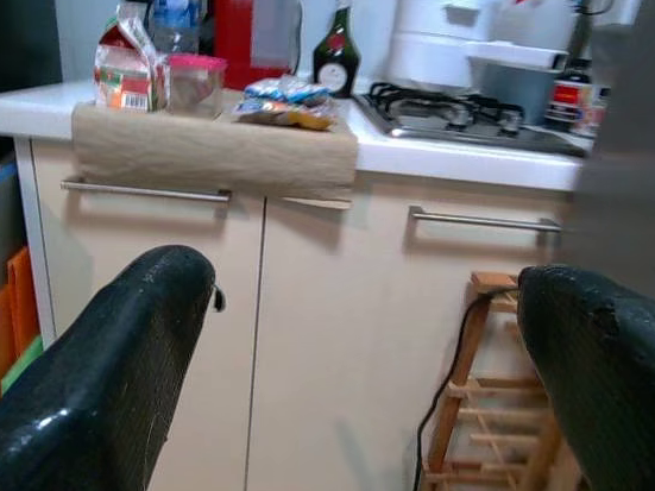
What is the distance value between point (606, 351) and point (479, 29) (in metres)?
0.866

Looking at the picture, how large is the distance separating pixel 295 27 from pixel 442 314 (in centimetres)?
59.5

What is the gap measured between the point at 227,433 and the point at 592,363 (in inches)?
31.62

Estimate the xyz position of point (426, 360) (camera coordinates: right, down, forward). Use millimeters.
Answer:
(151, 176, 741)

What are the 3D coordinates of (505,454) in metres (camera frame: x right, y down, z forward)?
(0.278, 0.326, 0.758)

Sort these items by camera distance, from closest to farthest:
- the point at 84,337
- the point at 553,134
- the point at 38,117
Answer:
the point at 84,337
the point at 38,117
the point at 553,134

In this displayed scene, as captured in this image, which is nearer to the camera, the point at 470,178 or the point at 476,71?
the point at 470,178

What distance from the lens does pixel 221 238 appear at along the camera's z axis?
64.9 centimetres

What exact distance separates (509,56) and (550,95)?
0.167 m

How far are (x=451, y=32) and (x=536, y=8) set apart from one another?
21.0 cm

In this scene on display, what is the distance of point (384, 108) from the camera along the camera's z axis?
2.535ft

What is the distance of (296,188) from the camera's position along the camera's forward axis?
1.966ft

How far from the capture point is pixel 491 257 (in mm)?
669

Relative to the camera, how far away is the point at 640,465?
6.7cm

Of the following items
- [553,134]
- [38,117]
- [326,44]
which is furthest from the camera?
[326,44]

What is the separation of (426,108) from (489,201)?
0.218 metres

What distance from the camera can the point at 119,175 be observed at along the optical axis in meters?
0.584

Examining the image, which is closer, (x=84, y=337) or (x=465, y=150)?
(x=84, y=337)

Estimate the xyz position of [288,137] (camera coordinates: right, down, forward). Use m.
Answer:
(-0.047, -0.130, 0.573)

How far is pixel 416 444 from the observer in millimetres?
816

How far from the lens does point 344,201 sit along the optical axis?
60.3 centimetres

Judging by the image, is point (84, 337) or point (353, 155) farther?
point (353, 155)

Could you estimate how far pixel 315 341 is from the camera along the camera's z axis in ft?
2.369
